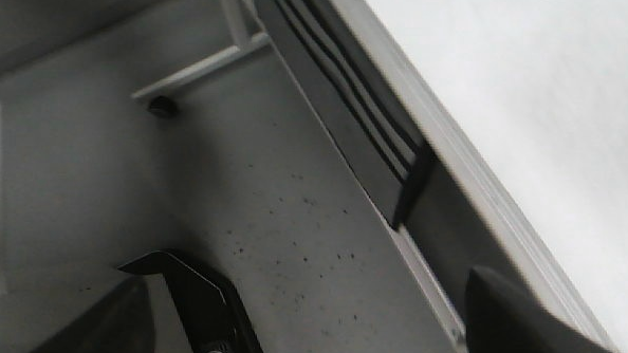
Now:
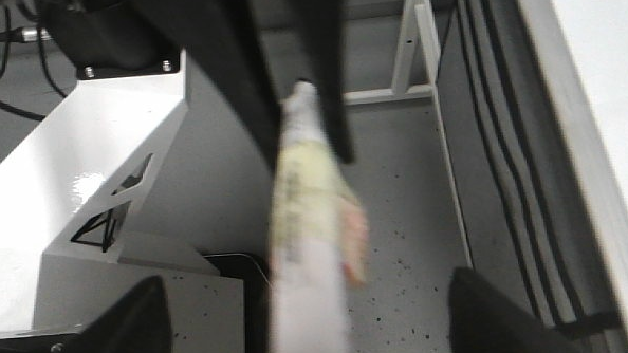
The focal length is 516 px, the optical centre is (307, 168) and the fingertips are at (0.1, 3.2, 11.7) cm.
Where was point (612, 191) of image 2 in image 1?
[365, 11]
